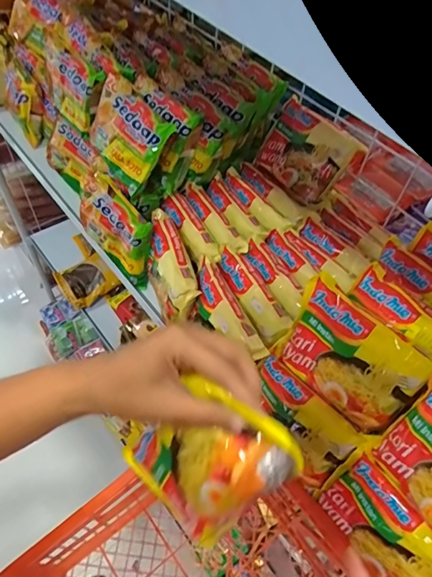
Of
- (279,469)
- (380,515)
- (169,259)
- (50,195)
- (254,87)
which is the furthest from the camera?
(50,195)

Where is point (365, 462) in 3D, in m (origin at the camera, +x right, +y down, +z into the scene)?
(0.134, 0.155, 0.373)

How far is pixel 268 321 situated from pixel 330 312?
87 millimetres

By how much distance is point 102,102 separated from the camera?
54.6cm

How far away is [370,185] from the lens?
600mm

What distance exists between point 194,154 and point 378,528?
0.460 meters

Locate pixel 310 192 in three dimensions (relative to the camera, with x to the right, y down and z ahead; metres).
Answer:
(0.122, -0.124, 0.543)

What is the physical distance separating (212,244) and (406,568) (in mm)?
367

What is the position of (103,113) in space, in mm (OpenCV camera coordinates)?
(-147, -228, 545)

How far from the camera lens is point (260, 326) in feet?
1.550

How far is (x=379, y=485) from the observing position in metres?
0.364

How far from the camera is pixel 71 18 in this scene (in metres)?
0.673

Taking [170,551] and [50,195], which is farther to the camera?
[50,195]

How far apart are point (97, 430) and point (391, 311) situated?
1140 mm

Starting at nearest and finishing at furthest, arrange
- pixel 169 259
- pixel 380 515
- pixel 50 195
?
pixel 380 515, pixel 169 259, pixel 50 195

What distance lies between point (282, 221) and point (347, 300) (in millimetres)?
195

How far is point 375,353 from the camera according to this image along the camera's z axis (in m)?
0.371

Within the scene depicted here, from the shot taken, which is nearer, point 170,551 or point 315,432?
point 315,432

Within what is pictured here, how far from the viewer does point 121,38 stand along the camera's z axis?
608 mm

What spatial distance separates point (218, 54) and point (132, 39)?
12.9 cm

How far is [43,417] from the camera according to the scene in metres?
0.285

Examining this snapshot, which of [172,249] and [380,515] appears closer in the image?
[380,515]

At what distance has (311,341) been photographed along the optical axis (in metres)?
0.414
